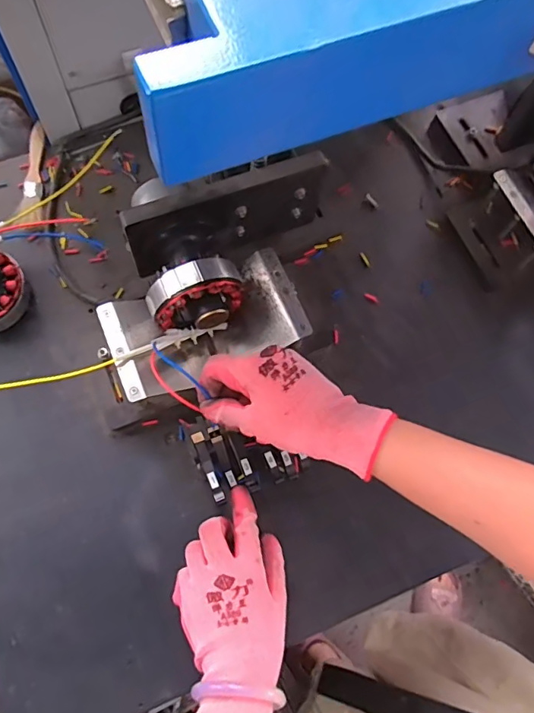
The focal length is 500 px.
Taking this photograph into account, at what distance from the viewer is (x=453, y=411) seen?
52.7 centimetres

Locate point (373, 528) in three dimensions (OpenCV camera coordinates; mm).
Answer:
(101, 165, 487)

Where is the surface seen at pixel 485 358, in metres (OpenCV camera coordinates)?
(0.228, 0.002, 0.546)

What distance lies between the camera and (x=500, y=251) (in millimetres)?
577

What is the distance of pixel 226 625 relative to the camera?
14.92 inches

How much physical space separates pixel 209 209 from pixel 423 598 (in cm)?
103.5

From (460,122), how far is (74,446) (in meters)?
0.58

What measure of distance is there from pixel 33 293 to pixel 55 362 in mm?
86

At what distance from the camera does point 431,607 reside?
1117 mm

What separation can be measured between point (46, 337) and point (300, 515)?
0.32 metres

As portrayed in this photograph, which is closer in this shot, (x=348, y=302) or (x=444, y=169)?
(x=348, y=302)

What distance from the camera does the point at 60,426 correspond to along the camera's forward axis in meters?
0.49

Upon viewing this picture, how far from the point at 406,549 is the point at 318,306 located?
0.840ft

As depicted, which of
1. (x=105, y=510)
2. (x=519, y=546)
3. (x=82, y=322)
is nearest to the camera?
(x=519, y=546)

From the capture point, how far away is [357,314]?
55.3 cm

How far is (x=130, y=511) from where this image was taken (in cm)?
46.8

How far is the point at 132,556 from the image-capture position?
17.68 inches

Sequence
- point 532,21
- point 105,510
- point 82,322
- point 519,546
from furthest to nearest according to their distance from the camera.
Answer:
point 82,322 → point 105,510 → point 519,546 → point 532,21

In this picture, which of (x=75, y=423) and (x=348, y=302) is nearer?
(x=75, y=423)

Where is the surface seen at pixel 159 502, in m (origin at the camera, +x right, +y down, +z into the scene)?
(-0.104, 0.139, 0.474)

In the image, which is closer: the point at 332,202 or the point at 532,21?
the point at 532,21

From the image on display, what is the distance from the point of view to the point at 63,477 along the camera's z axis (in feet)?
1.56

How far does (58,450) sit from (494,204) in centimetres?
54.1
